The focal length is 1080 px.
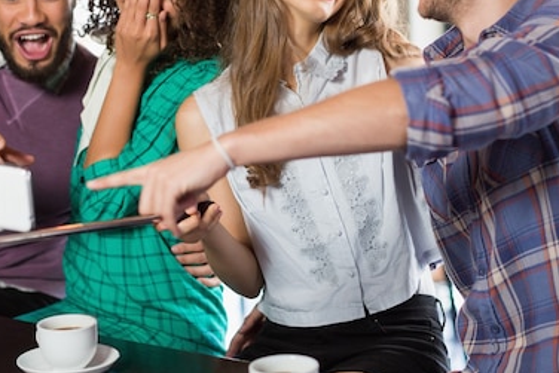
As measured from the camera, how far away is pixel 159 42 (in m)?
2.40

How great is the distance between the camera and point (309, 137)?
1.41 metres

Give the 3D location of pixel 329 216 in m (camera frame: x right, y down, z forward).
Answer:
(0.10, 0.06, 2.23)

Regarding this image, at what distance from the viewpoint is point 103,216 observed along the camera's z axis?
7.87ft

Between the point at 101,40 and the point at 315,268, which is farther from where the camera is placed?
the point at 101,40

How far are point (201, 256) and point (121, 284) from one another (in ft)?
0.64

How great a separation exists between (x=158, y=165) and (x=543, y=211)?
2.20 ft

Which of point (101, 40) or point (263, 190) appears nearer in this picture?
point (263, 190)

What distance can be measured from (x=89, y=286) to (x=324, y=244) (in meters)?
0.55

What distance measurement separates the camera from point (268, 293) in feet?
7.59

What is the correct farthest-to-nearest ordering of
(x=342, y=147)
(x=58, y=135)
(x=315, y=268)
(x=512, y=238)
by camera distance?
1. (x=58, y=135)
2. (x=315, y=268)
3. (x=512, y=238)
4. (x=342, y=147)

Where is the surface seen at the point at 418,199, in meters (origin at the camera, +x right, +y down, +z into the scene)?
(0.30, 0.03, 2.31)

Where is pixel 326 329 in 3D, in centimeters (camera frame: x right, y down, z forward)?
(10, 29, 224)

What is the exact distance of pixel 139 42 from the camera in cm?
237

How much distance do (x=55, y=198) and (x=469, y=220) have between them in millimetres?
1192

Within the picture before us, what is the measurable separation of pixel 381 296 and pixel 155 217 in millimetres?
793

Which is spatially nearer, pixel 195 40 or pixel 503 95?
pixel 503 95

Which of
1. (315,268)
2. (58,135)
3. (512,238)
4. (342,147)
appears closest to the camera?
(342,147)

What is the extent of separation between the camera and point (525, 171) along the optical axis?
178 centimetres

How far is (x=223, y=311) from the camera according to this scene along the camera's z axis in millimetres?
2550

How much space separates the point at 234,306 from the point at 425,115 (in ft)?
12.6

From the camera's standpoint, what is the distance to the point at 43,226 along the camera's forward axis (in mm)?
2722

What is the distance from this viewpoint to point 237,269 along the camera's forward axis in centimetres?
225
